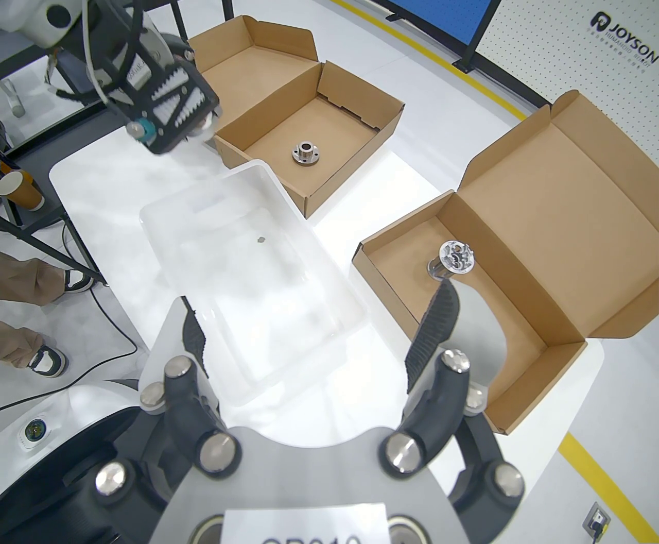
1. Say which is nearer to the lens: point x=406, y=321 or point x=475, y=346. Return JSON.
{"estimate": "point x=475, y=346"}
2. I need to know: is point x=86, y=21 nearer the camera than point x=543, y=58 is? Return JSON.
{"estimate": true}
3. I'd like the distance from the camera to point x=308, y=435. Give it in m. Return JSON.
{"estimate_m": 0.340}
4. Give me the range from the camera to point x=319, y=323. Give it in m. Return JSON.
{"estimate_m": 0.394}
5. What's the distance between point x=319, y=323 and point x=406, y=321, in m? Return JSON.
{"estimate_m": 0.135}
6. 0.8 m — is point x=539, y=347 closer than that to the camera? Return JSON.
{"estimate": true}
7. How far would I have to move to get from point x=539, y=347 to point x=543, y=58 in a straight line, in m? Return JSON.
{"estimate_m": 1.660}
